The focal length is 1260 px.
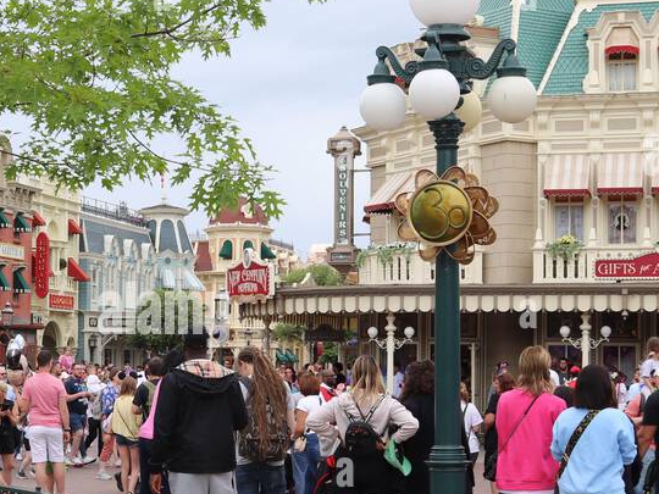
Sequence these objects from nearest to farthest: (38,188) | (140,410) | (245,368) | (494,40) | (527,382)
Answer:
(527,382) → (245,368) → (140,410) → (494,40) → (38,188)

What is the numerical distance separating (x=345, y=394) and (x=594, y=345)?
1066 inches

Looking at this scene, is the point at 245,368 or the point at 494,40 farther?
the point at 494,40

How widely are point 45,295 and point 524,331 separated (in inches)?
1464

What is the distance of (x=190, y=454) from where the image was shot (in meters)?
9.92

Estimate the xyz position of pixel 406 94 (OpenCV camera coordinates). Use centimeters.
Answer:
(62, -124, 1071)

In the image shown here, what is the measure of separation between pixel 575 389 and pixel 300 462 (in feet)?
19.3

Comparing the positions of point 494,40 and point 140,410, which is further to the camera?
point 494,40

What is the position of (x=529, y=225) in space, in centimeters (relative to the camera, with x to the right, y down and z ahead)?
(561, -57, 3710)

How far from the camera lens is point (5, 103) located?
251 inches

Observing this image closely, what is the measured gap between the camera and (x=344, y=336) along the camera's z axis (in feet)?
122

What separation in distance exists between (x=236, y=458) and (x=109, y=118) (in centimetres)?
415

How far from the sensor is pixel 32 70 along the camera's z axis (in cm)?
636

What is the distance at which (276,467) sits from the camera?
1064 cm

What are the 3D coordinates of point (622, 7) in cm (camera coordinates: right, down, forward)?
(821, -670, 3803)

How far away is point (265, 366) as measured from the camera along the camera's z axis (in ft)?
34.7

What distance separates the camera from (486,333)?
36.7 metres

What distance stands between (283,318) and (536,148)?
8639mm

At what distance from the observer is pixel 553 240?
36.7m

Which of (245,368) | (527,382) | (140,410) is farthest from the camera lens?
(140,410)

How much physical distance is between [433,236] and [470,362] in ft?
91.7

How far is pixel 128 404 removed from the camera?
1565 centimetres

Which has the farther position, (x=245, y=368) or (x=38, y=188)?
(x=38, y=188)
